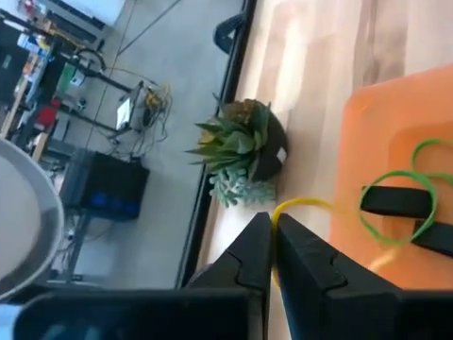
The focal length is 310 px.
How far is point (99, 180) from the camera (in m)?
2.43
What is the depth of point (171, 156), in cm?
249.7
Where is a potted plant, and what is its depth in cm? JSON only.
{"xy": [243, 147], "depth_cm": 30.1}
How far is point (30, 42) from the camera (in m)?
2.57
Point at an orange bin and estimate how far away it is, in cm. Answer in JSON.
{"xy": [417, 108], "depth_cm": 25.2}
